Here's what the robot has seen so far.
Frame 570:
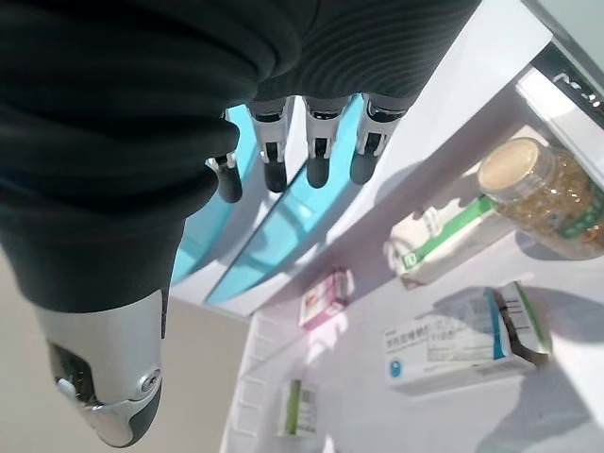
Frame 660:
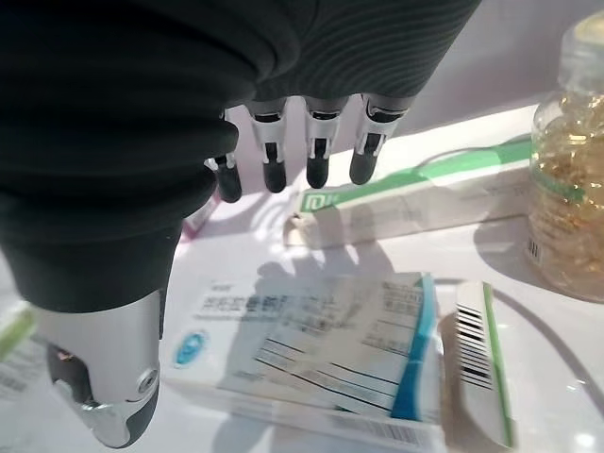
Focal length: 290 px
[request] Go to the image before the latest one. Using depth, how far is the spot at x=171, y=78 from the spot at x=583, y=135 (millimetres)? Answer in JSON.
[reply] {"result_mm": 275}
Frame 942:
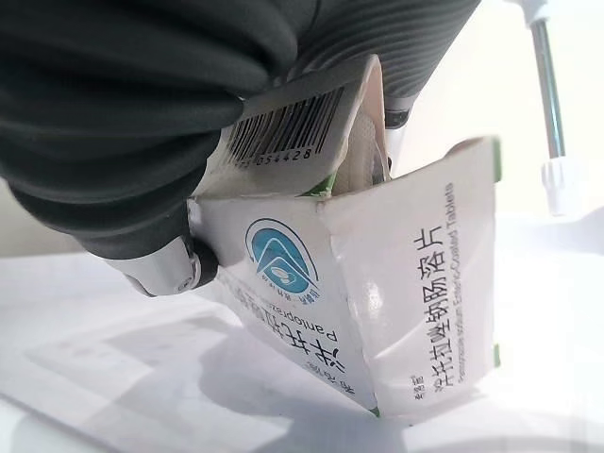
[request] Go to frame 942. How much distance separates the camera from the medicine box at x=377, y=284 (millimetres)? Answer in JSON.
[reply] {"result_mm": 57}
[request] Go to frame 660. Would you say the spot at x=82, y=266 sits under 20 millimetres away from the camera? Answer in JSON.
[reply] {"result": false}
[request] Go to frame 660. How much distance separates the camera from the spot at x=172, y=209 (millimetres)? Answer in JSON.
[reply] {"result_mm": 58}
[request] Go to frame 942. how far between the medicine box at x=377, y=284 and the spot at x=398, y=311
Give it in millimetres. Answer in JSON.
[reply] {"result_mm": 9}
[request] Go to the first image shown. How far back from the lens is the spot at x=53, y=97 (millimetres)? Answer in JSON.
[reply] {"result_mm": 42}
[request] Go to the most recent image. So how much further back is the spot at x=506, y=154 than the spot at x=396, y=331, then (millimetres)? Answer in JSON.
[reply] {"result_mm": 448}
